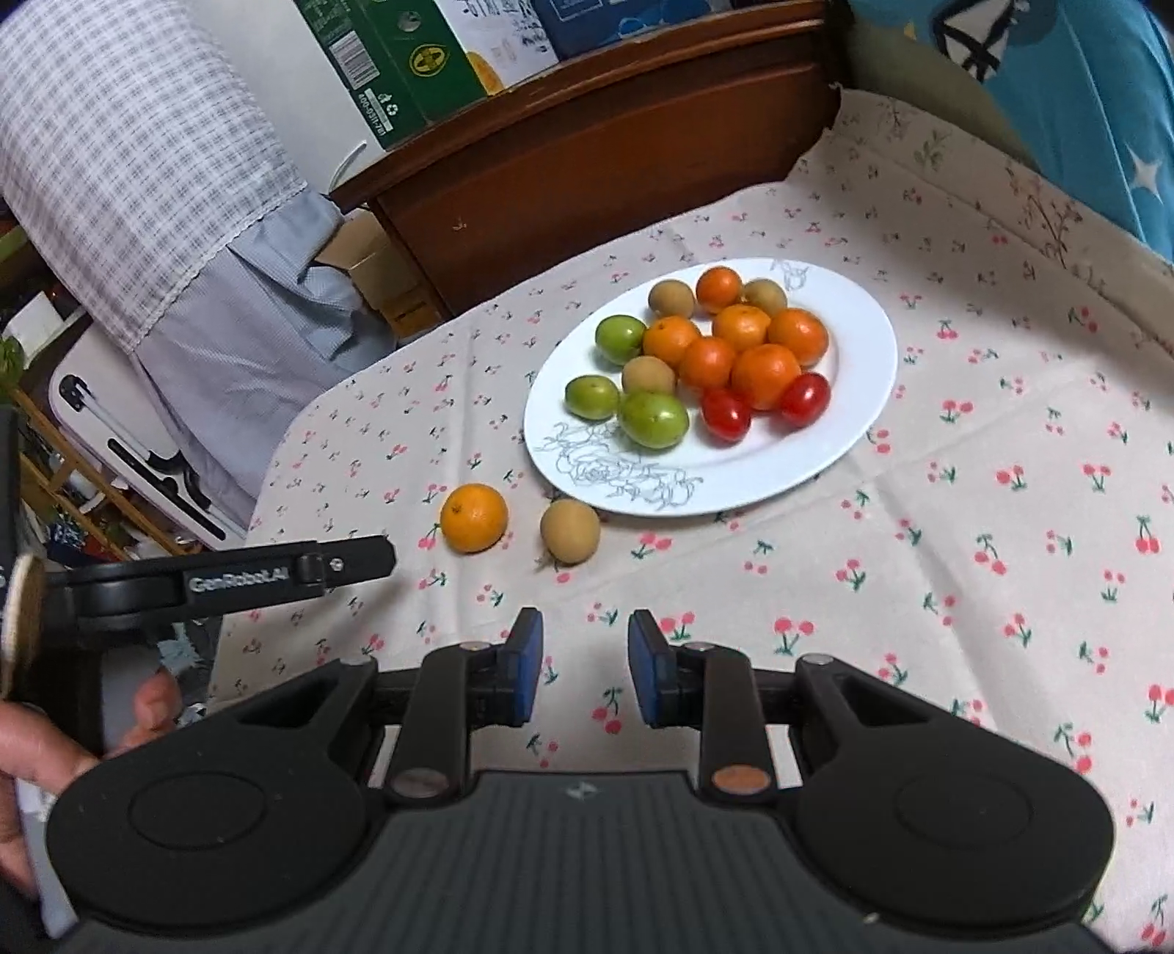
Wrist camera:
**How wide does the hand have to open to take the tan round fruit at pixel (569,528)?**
1.0 inches

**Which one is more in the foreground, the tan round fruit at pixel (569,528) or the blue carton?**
The tan round fruit

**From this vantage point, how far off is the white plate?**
10.4 inches

